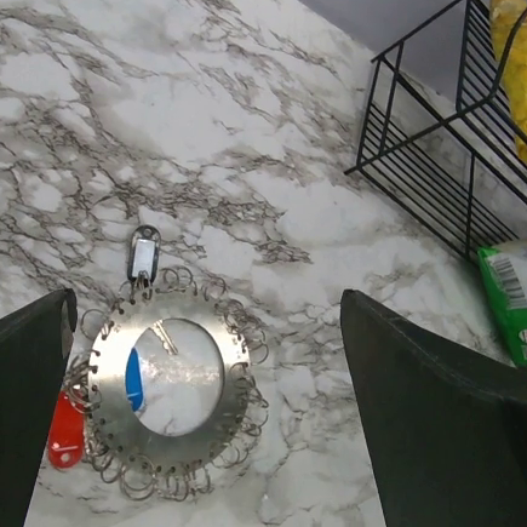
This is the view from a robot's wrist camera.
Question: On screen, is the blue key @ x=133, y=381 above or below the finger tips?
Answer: Below.

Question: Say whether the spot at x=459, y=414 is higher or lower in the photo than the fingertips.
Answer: Lower.

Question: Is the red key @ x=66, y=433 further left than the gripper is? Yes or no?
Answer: Yes.

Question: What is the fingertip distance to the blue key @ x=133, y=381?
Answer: 22 cm.

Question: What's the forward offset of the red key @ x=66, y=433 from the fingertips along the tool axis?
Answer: 2 cm.

